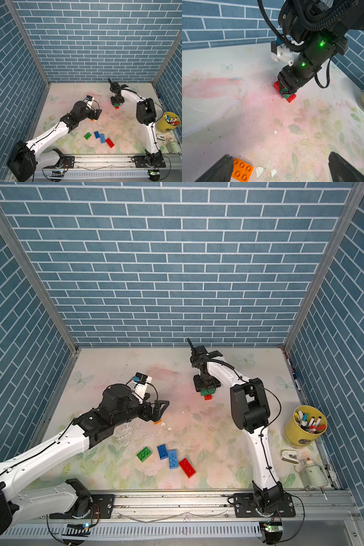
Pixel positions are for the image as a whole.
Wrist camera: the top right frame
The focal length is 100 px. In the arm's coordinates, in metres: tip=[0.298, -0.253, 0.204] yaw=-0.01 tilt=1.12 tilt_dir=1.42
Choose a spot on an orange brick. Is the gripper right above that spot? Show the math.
Orange brick: pixel (242, 170)
Spot straight below the gripper: (257, 168)
Gap right in the image ≈ -0.035 m
Gap up in the image ≈ -0.005 m
Image right, in the arm's axes = (cos(yaw), sin(yaw)) = (cos(-0.01), sin(-0.01)) = (1.000, -0.010)
Image up, in the arm's axes = (-sin(yaw), cos(yaw)) = (0.010, 1.000)
Move = gap right * image right + gap up * image up = -0.035 * (1.000, -0.010) + (-0.005) * (0.010, 1.000) = (-0.035, -0.005) m
New position = tip + move = (0.298, -0.253) + (-0.035, -0.005) = (0.263, -0.258) m
Distance to move = sqrt((-0.035)^2 + (-0.005)^2) = 0.035 m
Lined up (within 0.02 m)? 0.035 >= 0.02, so no
